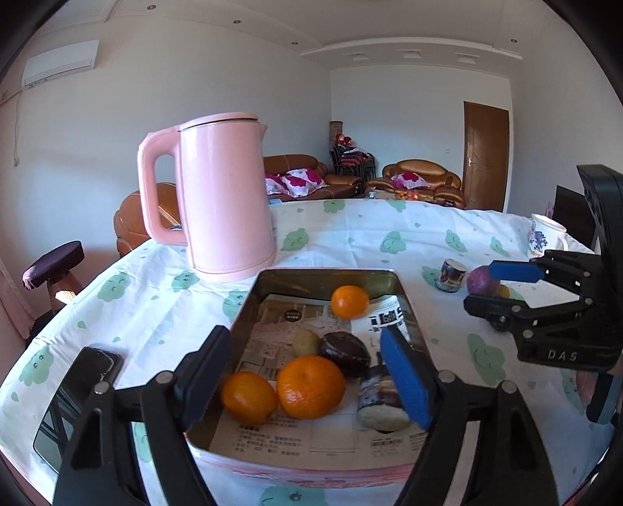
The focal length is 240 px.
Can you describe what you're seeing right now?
My gripper is over an open tin lined with newspaper that holds oranges and a few other items, on a table with a pink kettle, a phone and another gripper on the right, in a room with brown leather sofas.
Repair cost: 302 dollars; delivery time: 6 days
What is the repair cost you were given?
302 dollars
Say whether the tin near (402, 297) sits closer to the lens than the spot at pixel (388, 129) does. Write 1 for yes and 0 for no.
1
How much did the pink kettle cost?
I can't tell the kettle's price from the picture.
